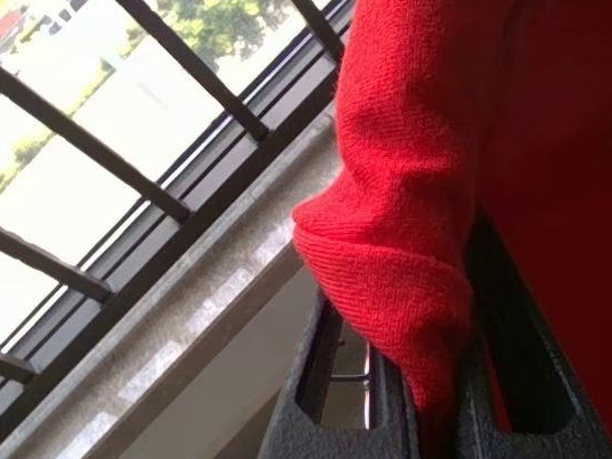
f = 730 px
depth reading for point (27, 441): 34.9 in.
true distance point (160, 366) to point (440, 262): 31.0 in.
camera range to point (244, 87): 34.2 in.
more remote of point (160, 366) and point (444, 153): Point (160, 366).
